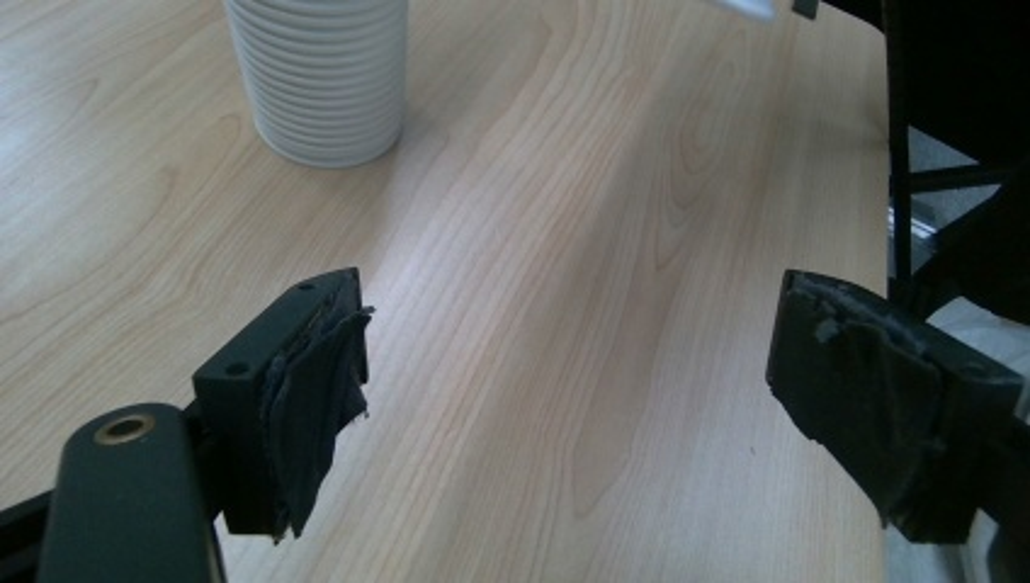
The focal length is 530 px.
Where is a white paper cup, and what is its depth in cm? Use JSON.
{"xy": [319, 47], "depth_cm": 19.9}
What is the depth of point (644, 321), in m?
0.249
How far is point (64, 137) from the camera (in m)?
0.231
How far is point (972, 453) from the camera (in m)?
0.062
